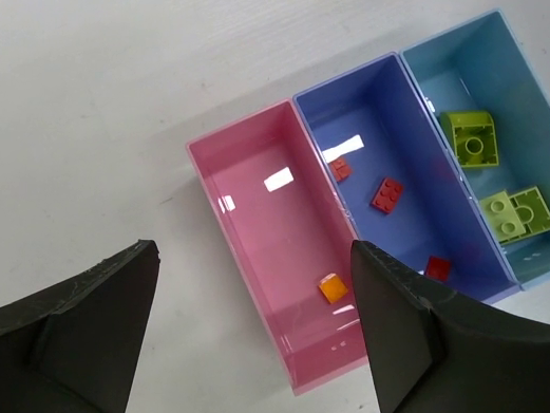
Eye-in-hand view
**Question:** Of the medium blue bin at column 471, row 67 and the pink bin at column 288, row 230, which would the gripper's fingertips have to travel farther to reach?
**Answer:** medium blue bin

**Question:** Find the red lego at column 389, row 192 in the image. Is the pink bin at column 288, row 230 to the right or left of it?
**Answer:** left

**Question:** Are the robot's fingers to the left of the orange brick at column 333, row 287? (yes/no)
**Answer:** yes

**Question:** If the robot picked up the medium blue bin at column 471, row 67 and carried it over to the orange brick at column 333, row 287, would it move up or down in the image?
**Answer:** down

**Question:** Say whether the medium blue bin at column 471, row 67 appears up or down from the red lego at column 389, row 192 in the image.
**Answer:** up

